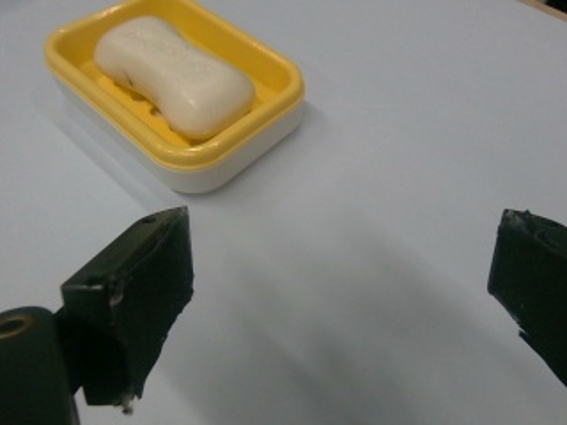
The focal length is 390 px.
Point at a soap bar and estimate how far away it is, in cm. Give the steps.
Position in the image: (194, 85)
Opposite edges: (151, 102), (195, 48)
Span in the image = sqrt((195 - 151)**2 + (102 - 48)**2) = 70 px
Physical span ~ 3.7 cm
Depth = focal length * physical span / span in the image = 390 * 3.7 / 70 = 20.6 cm
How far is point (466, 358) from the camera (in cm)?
16.9
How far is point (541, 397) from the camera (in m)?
0.162
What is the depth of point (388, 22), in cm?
30.9
